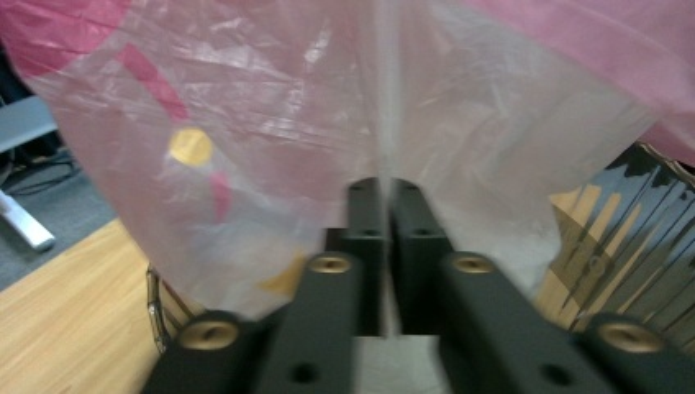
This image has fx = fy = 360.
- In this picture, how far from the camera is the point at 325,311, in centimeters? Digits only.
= 6.0
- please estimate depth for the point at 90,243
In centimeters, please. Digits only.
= 49.2
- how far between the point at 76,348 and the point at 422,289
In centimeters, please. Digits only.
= 44.3
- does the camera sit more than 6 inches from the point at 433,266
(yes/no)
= no
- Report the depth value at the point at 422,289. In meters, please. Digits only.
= 0.082
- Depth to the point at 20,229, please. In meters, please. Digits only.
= 1.397
